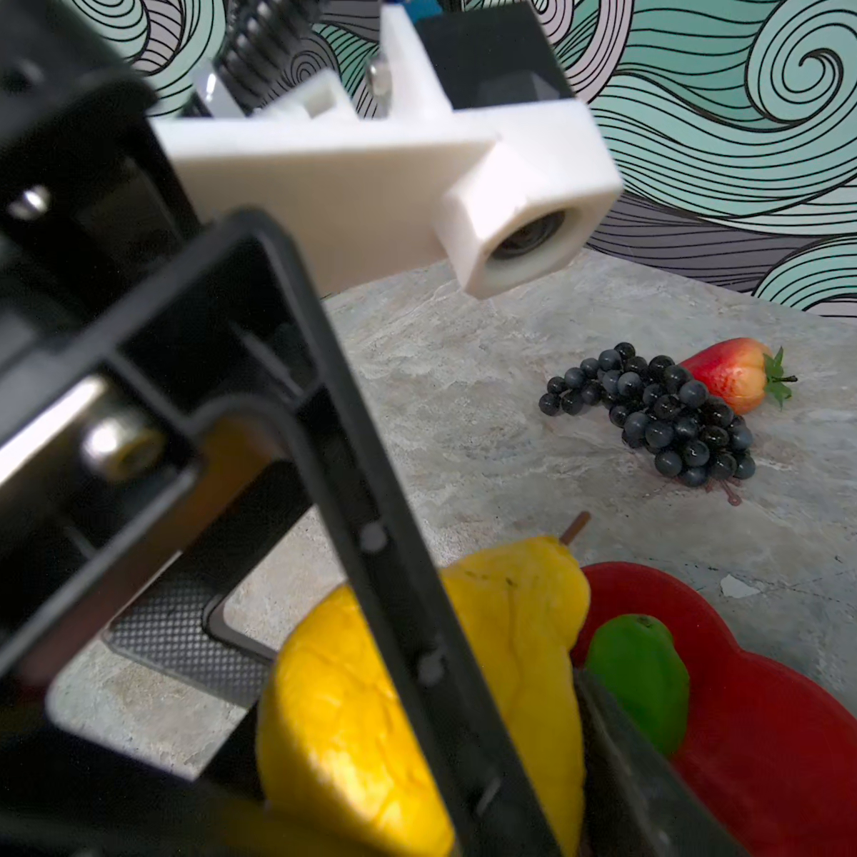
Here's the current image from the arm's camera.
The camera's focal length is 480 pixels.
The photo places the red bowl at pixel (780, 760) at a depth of 216 millimetres.
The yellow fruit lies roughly 34 millimetres from the fingertips.
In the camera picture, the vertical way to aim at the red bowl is down.
